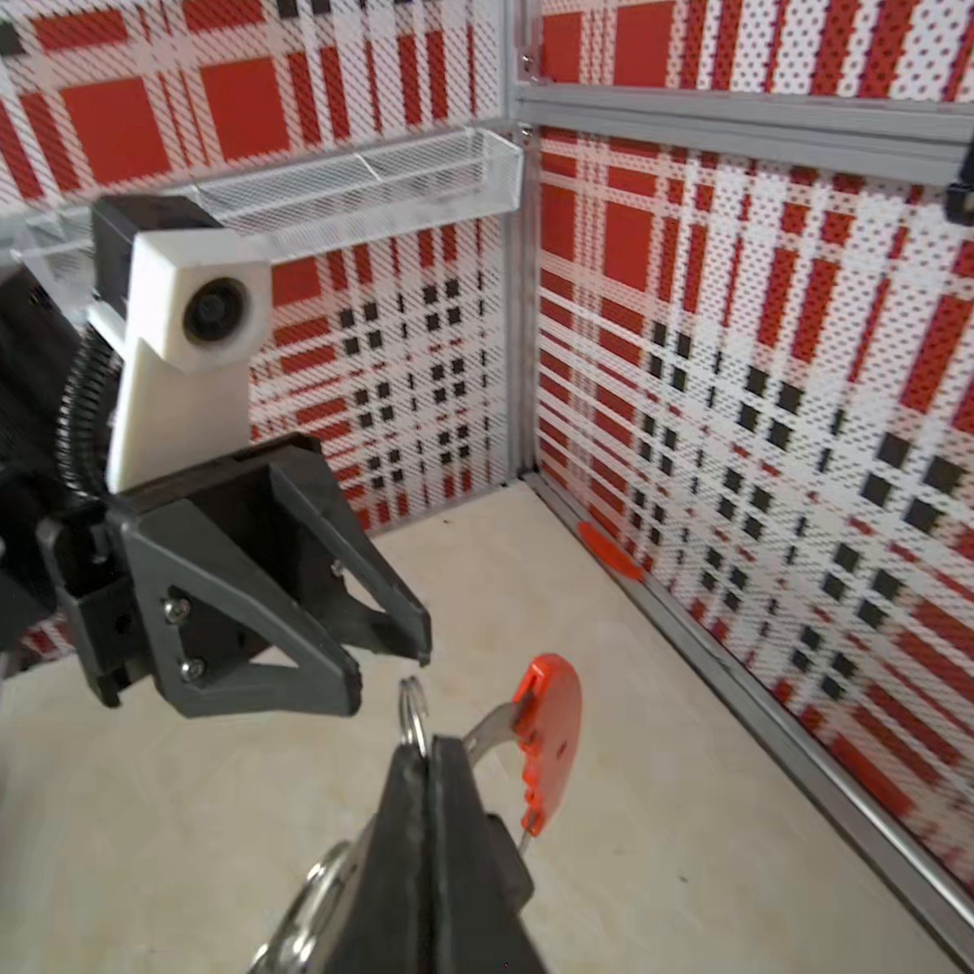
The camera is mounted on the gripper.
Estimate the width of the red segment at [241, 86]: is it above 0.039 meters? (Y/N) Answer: Y
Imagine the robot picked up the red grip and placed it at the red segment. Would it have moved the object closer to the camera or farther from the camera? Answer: farther
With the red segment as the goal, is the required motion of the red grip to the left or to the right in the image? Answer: left
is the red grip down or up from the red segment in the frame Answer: down
